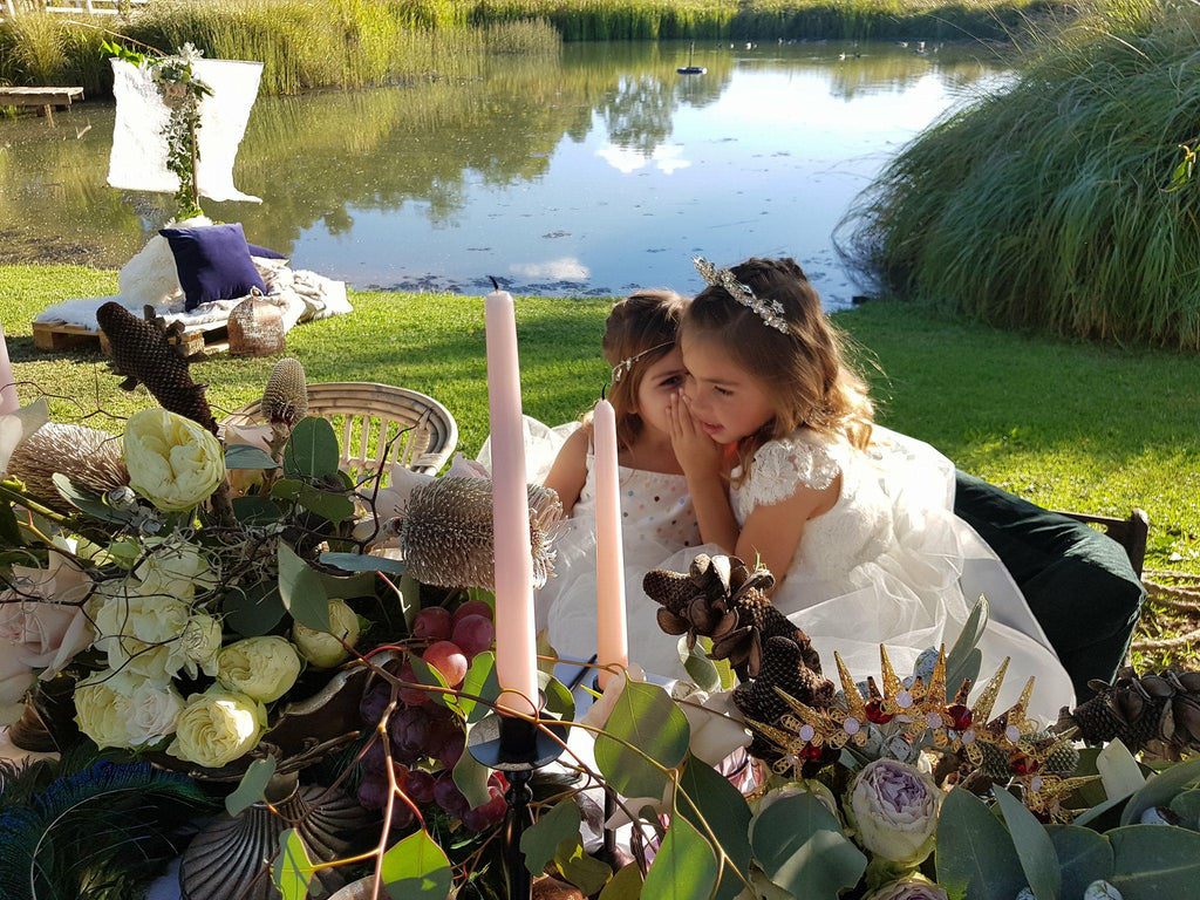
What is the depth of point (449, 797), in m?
0.713
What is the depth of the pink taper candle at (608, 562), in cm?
63.6
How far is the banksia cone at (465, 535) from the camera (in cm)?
63.8
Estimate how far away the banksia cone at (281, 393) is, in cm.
84.3
